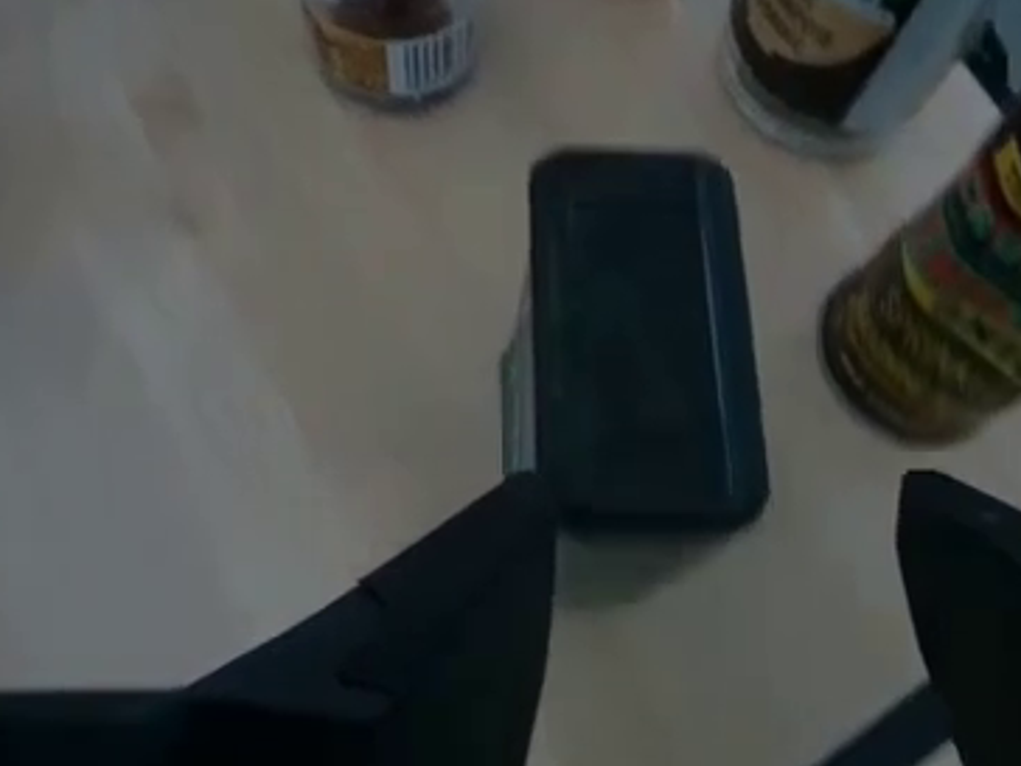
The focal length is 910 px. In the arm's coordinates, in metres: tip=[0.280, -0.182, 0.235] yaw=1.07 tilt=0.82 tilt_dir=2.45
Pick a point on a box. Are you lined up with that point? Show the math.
Box: at (638, 380)
Where the gripper would land, going straight down: (723, 523)
Offset right in the picture: about -0.011 m
Offset up in the picture: about 0.019 m
Picture right, in the arm's axes = (cos(yaw), sin(yaw)) = (cos(1.07), sin(1.07)) = (0.480, 0.877)
Picture up, in the arm's axes = (-sin(yaw), cos(yaw)) = (-0.877, 0.480)
Move = offset right * picture right + offset up * picture up = -0.011 * (0.480, 0.877) + 0.019 * (-0.877, 0.480) = (-0.022, -0.001) m
New position = tip + move = (0.280, -0.182) + (-0.022, -0.001) = (0.258, -0.183) m
Distance to move = sqrt((-0.022)^2 + (-0.001)^2) = 0.022 m
Lined up (within 0.02 m)? 0.022 >= 0.02, so no
